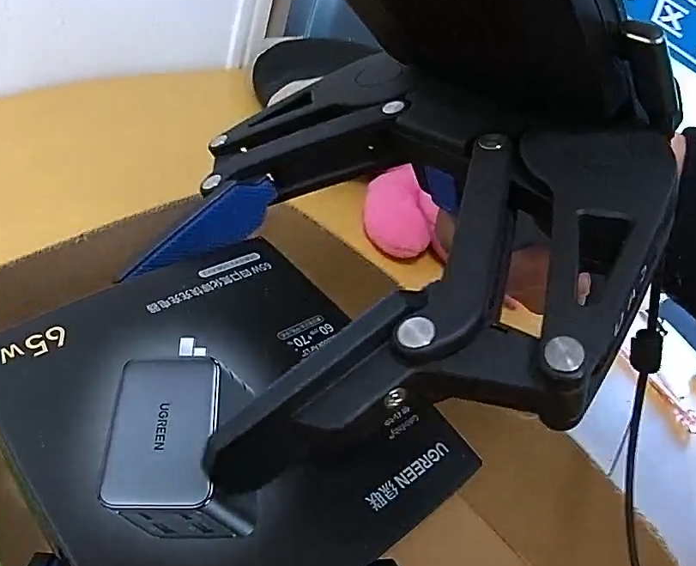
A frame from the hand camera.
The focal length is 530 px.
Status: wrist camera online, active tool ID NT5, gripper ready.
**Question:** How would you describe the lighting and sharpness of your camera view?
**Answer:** Brightly lit, slightly soft

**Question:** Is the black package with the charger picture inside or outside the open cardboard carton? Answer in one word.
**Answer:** Inside

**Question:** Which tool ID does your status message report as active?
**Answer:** The active tool ID is NT5.

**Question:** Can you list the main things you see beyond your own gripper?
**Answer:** Charger box, cardboard box, pink soft object, yellow surface

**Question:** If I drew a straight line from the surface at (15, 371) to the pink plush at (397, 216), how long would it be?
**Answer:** 40.9 cm

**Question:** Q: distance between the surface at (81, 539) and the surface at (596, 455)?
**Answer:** 40.0 cm

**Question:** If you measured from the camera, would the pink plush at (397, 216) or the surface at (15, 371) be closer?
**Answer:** the surface at (15, 371)

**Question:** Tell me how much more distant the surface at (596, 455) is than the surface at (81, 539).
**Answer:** 28.8 cm

